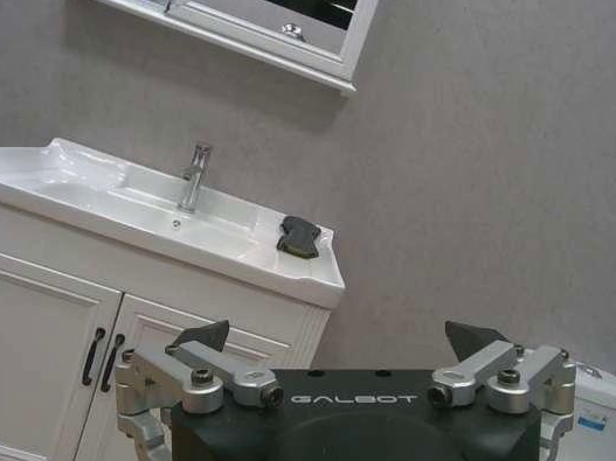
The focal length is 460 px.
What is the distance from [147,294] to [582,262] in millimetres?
1246

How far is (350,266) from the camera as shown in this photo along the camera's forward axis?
4.398 ft

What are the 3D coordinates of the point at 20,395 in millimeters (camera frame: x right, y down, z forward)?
(-562, 322, 892)

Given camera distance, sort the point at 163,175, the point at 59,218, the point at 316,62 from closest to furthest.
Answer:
the point at 59,218 < the point at 316,62 < the point at 163,175

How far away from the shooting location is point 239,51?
1112 millimetres

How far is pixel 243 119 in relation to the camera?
1254mm

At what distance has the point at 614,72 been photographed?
127.1 cm

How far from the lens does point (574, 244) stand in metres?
1.35

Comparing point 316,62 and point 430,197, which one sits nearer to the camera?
point 316,62

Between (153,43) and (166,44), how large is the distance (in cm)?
3.4

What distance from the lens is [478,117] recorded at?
1278mm

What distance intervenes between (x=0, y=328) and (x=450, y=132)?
117.0cm

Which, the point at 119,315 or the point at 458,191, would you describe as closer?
the point at 119,315

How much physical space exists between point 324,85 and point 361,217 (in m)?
0.39

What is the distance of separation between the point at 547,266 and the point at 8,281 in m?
1.38

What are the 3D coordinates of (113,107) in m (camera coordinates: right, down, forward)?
(-0.530, -0.336, 1.238)

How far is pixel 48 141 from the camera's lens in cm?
124.8

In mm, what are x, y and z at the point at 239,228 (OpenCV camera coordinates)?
(-191, -7, 1258)

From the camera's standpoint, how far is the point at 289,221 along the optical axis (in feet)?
4.10

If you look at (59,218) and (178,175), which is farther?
(178,175)

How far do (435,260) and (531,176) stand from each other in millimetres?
372

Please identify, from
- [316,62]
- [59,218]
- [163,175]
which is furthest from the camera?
[163,175]

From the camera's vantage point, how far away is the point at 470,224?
1.33 meters
